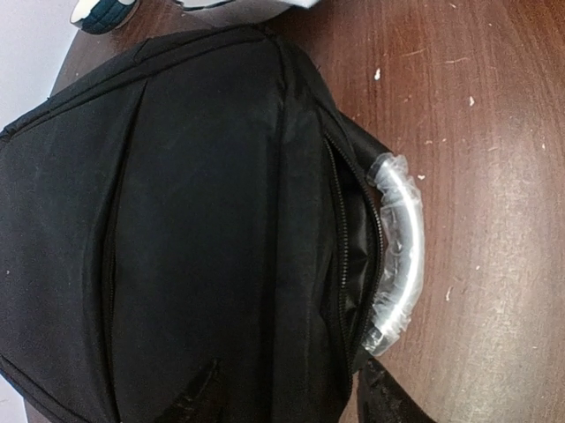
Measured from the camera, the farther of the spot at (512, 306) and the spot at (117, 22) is the spot at (117, 22).
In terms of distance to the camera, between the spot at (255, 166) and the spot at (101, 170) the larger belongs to the spot at (101, 170).
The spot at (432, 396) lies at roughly 13.9cm from the camera.
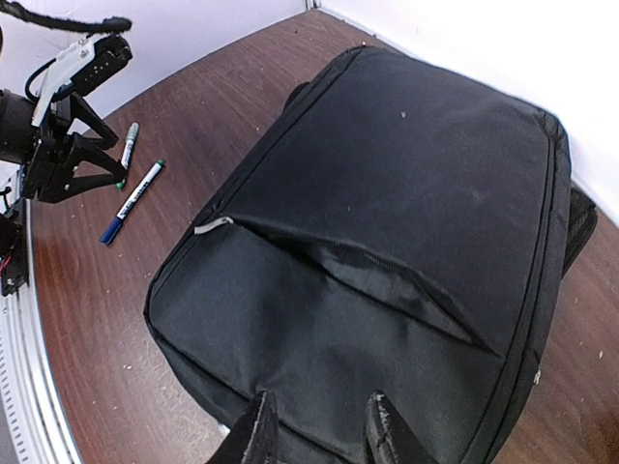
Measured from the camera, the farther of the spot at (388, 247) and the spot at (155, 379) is the spot at (155, 379).
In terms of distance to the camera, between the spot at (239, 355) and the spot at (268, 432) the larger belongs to the spot at (239, 355).
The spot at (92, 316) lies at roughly 33.2cm from the camera.
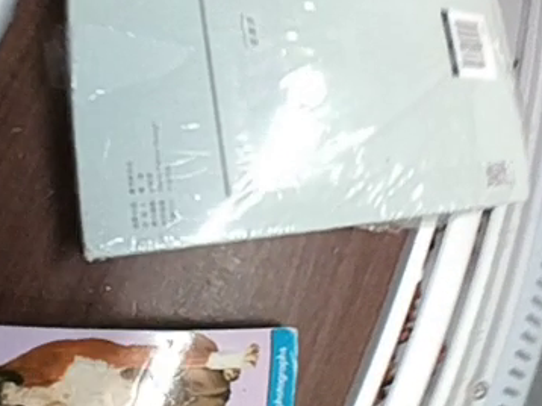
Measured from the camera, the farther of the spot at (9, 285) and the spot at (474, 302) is the spot at (474, 302).
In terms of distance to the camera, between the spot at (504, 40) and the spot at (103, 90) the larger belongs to the spot at (504, 40).
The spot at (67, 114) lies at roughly 16.6cm from the camera.
